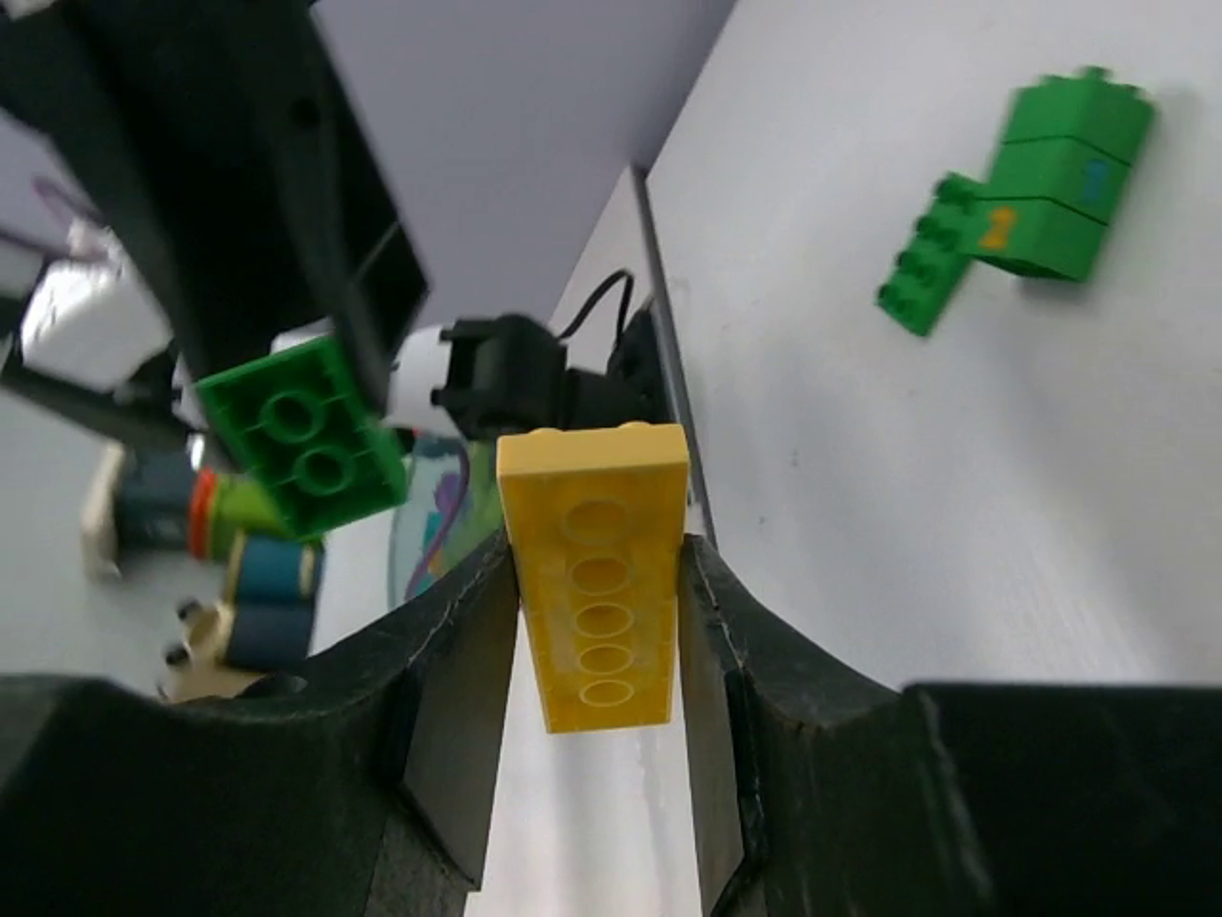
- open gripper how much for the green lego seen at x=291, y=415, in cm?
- 3.3 cm.
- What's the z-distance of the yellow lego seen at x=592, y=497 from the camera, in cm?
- 12.6 cm.
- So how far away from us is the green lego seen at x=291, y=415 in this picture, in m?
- 0.180 m.
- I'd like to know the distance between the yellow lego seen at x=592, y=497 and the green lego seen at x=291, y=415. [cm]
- 9.4 cm.
